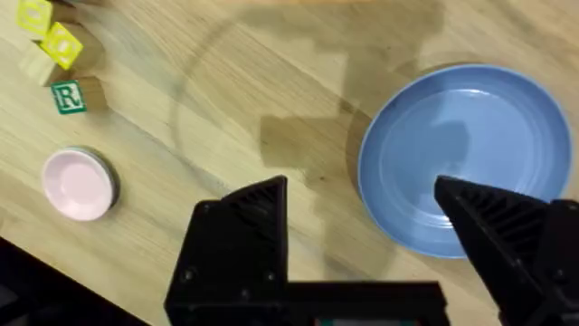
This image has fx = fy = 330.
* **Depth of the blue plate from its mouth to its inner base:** 1.7 centimetres
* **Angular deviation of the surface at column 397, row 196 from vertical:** 86 degrees
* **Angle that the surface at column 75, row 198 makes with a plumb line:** 85 degrees
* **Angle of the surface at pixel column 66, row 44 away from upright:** 86 degrees
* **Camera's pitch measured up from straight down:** 17 degrees
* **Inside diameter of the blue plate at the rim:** 16.9 centimetres
